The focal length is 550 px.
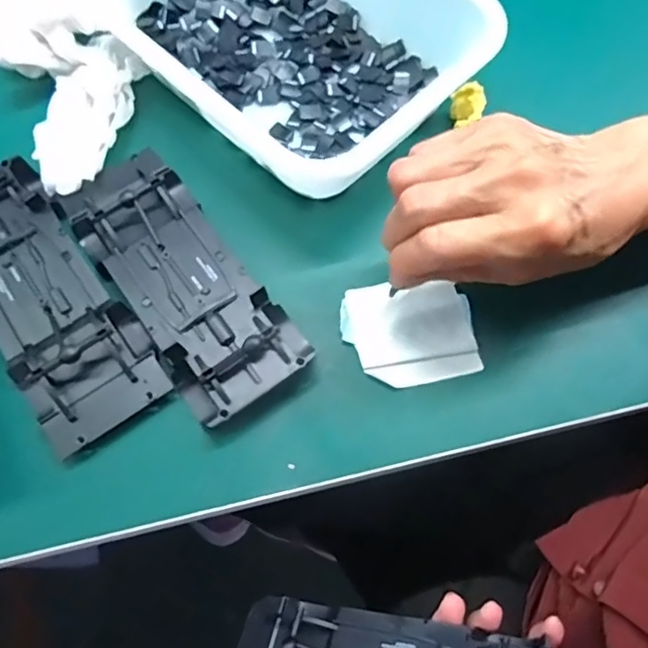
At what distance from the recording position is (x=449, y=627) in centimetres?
32.8

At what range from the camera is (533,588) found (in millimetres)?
418

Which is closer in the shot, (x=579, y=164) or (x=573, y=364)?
(x=579, y=164)

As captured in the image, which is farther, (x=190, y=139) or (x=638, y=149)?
(x=190, y=139)

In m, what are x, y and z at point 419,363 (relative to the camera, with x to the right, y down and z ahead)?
(0.057, 0.024, 0.333)

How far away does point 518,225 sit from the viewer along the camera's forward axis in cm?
25.9

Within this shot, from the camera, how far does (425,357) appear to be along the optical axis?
33.4cm

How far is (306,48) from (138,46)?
0.129m

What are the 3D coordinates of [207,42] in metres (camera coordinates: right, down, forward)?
(-0.087, -0.207, 0.422)

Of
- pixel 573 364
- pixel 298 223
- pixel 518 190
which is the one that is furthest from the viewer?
pixel 298 223

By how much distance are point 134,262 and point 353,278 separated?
136 millimetres

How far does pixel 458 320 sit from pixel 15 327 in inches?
10.39

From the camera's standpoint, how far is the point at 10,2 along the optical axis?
1.320ft

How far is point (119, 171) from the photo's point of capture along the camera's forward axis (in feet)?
1.218

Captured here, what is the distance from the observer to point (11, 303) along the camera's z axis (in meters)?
0.324

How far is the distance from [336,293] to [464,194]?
0.364ft

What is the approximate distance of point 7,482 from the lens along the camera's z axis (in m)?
0.302

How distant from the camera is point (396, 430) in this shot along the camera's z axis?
12.52 inches

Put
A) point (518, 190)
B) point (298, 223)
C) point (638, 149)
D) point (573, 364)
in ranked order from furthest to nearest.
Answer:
1. point (298, 223)
2. point (573, 364)
3. point (638, 149)
4. point (518, 190)

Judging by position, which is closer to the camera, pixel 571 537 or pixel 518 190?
pixel 518 190

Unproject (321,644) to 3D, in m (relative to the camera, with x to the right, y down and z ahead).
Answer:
(-0.001, 0.202, 0.335)

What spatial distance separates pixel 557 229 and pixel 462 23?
0.650ft

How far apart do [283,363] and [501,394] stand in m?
0.129
